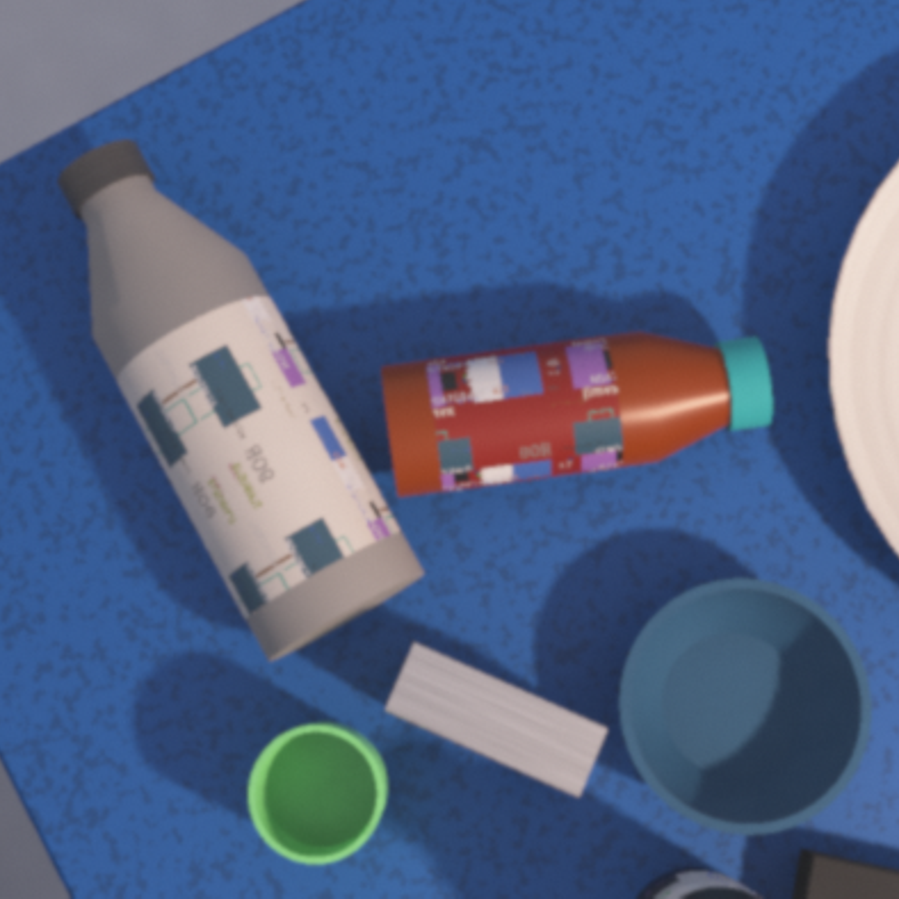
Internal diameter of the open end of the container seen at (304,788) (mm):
38
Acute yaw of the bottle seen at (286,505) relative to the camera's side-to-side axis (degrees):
60
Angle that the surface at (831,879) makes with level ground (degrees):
0
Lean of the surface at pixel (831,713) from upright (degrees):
32
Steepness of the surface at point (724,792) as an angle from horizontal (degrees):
53
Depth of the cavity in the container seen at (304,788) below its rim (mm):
35
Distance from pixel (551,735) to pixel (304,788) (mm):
90
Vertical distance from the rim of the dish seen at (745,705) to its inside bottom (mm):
27
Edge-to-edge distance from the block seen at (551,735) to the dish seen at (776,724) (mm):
6
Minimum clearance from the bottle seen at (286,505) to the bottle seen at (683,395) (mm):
5
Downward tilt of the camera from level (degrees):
83
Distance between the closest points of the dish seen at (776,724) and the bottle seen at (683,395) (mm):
43
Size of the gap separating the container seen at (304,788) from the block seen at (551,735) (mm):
12
